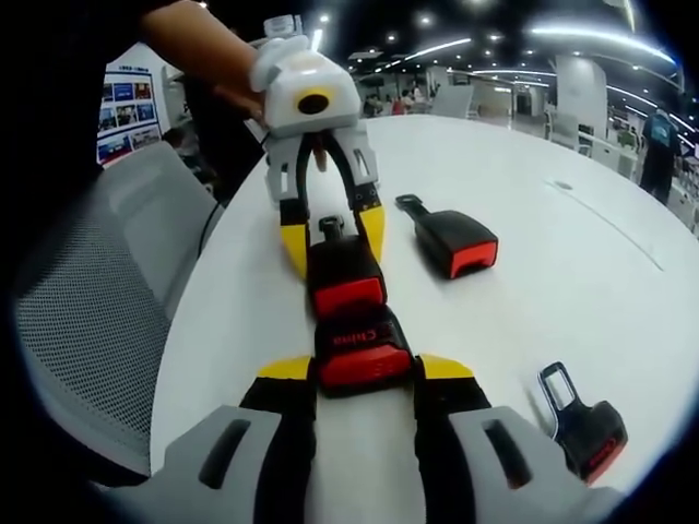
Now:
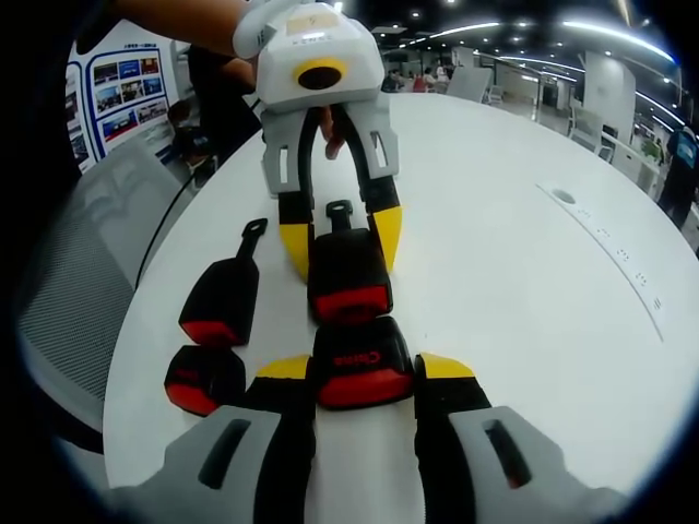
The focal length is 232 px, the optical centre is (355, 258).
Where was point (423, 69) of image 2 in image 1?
[399, 92]
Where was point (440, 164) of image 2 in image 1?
[464, 171]
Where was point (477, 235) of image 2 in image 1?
[516, 215]
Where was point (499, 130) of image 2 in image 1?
[493, 142]
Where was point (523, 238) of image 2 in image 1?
[545, 215]
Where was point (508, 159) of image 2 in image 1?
[511, 164]
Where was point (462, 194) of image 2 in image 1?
[492, 191]
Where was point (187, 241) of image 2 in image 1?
[241, 244]
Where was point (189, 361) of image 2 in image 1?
[350, 326]
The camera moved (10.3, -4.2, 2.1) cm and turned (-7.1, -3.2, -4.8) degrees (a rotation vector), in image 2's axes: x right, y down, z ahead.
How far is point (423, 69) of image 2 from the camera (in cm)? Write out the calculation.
Same point in image 1: (399, 92)
Lens distortion: too large to triangulate
Depth by eye ~ 388.8 cm
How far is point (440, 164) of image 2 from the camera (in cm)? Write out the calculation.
Same point in image 1: (464, 171)
Lens distortion: too large to triangulate
Depth by eye ~ 31.1 cm
